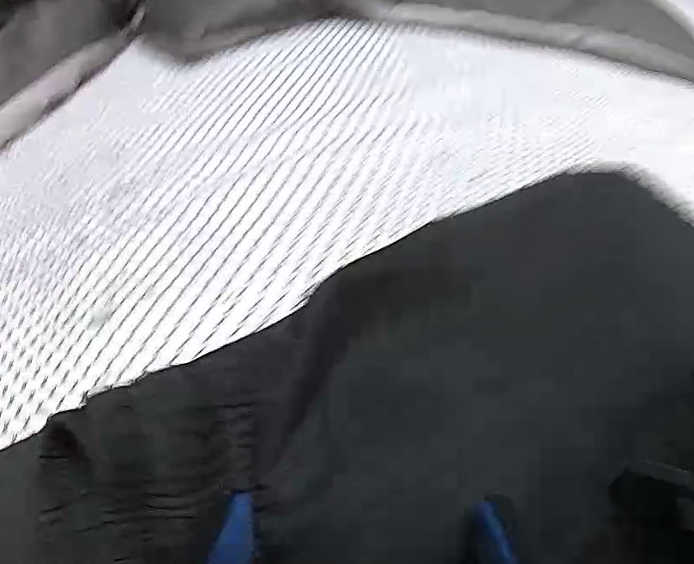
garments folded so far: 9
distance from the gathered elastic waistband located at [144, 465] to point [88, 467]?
Best guess: 2.0 centimetres.
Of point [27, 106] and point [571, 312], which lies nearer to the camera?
I'd say point [571, 312].
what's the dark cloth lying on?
It's on a white surface with a fine mesh-like pattern of dark lines.
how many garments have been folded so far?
9 garments have been folded so far.
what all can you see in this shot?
A piece of dark fabric, a white surface with a fine line pattern, some grey-brown material along the top, and two blue tips at the bottom edge.
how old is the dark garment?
Can't tell its age from a photo.
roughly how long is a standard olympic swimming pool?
An Olympic pool is 50 metres long.
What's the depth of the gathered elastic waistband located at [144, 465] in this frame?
14.3 centimetres, roughly.
